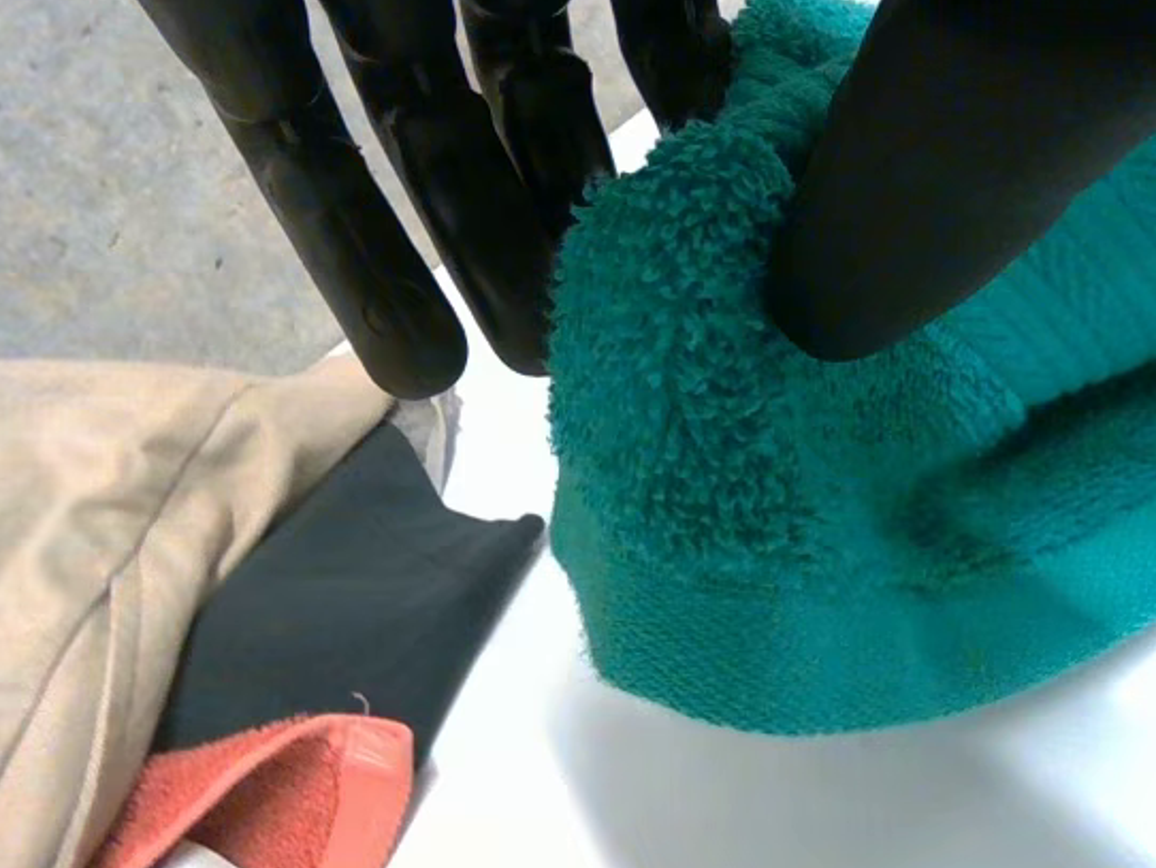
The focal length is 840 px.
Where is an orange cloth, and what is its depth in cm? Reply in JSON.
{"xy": [276, 792], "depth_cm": 20.3}
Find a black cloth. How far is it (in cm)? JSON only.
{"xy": [340, 591], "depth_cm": 25.0}
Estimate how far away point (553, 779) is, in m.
0.20
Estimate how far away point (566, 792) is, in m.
0.19
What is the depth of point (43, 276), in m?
0.56
